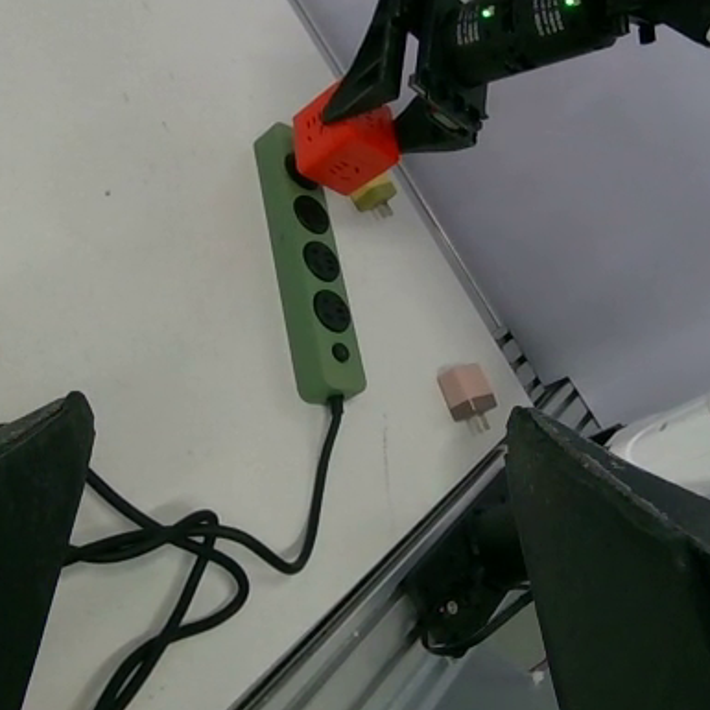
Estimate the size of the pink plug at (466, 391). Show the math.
True size ≈ 5.3 cm
Edges: (457, 363), (476, 419)
Size in the image = √((476 − 457)² + (419 − 363)²) = 59 px
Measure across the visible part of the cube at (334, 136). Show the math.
True size ≈ 8.7 cm
Edges: (296, 118), (394, 165)
Size in the image = √((394 − 296)² + (165 − 118)²) = 109 px
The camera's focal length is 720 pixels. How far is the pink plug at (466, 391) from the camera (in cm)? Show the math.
Depth = focal length × true size / size in the image = 720 × 5.3 / 59 = 64.7 cm
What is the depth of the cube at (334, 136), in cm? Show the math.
Depth = focal length × true size / size in the image = 720 × 8.7 / 109 = 57.5 cm
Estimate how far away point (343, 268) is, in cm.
64.3
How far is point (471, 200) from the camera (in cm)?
81.6
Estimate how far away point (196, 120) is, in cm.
60.0
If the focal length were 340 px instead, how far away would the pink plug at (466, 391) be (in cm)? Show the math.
Depth = focal length × true size / size in the image = 340 × 5.3 / 59 = 30.5 cm
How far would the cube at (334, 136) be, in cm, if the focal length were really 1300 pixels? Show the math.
Depth = focal length × true size / size in the image = 1300 × 8.7 / 109 = 103.8 cm
